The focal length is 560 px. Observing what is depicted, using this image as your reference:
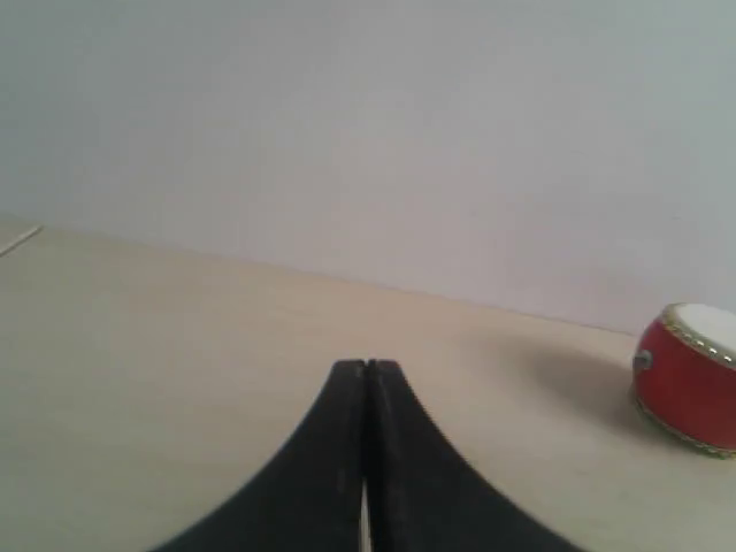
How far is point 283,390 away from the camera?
506mm

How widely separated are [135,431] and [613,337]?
0.575 metres

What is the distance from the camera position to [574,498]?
0.451 metres

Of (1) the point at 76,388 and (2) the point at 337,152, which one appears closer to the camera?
(1) the point at 76,388

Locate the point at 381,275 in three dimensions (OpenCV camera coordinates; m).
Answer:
(0.020, 0.033, 0.732)

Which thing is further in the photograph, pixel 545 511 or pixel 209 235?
pixel 209 235

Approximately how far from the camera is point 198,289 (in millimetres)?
647

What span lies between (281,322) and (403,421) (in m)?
0.533

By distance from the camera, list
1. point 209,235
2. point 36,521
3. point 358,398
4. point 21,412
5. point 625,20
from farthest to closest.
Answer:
1. point 209,235
2. point 625,20
3. point 21,412
4. point 36,521
5. point 358,398

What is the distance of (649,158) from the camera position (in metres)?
0.656

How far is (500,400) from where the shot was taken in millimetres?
553

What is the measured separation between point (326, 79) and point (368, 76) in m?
0.048

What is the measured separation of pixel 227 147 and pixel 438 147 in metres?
0.250

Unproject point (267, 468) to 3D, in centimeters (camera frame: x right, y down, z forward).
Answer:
(-1.3, 2.9, 7.6)

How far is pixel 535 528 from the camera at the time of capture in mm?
64

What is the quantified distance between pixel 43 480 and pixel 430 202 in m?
0.476

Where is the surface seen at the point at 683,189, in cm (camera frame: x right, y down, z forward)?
(37.2, -7.1, 66.9)

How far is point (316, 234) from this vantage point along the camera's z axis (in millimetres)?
711

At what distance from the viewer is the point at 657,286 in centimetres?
72.2

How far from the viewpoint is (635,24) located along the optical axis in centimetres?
59.9

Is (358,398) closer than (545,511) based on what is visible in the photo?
Yes

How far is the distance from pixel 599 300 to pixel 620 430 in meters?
0.225

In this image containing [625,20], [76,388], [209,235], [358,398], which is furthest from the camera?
[209,235]
